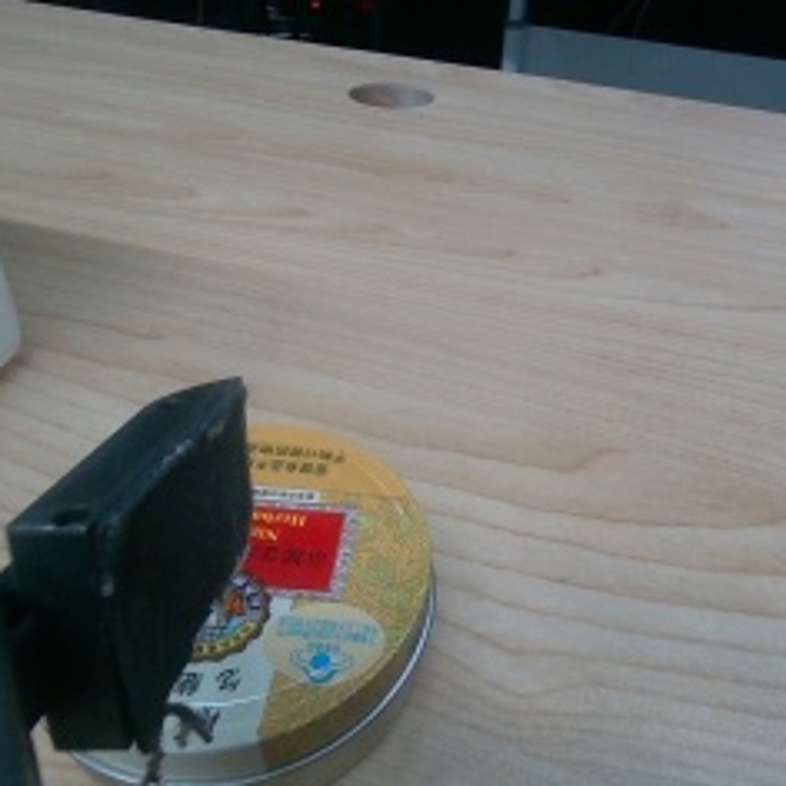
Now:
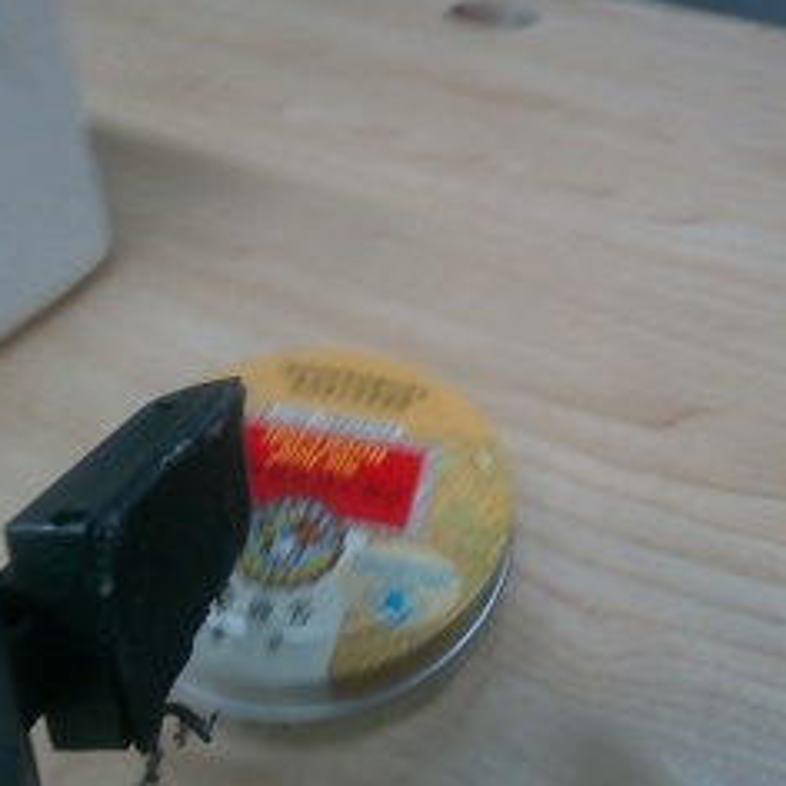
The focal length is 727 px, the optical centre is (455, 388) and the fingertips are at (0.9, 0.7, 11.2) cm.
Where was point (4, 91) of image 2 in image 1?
out of view
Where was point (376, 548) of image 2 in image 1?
[300, 611]
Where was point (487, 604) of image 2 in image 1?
[414, 654]
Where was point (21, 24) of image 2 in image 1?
out of view
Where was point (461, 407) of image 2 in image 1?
[377, 469]
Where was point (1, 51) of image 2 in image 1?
out of view
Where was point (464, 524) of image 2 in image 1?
[385, 579]
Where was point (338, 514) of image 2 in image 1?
[261, 581]
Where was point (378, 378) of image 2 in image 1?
[294, 447]
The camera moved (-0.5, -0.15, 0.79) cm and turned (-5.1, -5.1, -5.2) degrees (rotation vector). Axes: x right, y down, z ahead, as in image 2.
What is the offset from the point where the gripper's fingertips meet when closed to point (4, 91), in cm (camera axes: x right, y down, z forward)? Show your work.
In image 1: out of view, so can't triangulate
Depth by eye ≈ 15.1 cm
Right of the camera ≈ -9.5 cm
Down from the camera ≈ -6.3 cm
From the fingertips = (right, down, depth) − fingertips = (-9.5, -6.3, 15.1) − (0.9, 0.7, 11.2) = (-10.4, -7.0, 3.9) cm
Between the fingers? no
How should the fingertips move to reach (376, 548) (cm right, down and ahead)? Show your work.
In image 1: (300, 611)
Lens distortion: small
Without the rotation = (300, 611) rotated by (5.1, 5.1, 5.2) degrees = (353, 528)
Shift in x = 353 − 376 = -23 px
Pixels from centre = 353 − 455 = -102 px
Depth = (focal length × move right − pixels from centre × move ahead) / shift = (727 × (-0.5) − (-102) × 0.79) / (-23) = (-363.5 − (-80.58)) / (-23) = -282.92 / (-23) = 12.3 cm
Right of the camera = (x − centre x) × depth / focal length = (376 − 455) × 12.3 / 727 = -1.3 cm
Down from the camera = (y − centre y) × depth / focal length = (548 − 388) × 12.3 / 727 = 2.7 cm
From the fingertips = (right, down, depth) − fingertips = (-1.3, 2.7, 12.3) − (0.9, 0.7, 11.2) = (-2.2, 2.0, 1.1) cm
Between the fingers? no
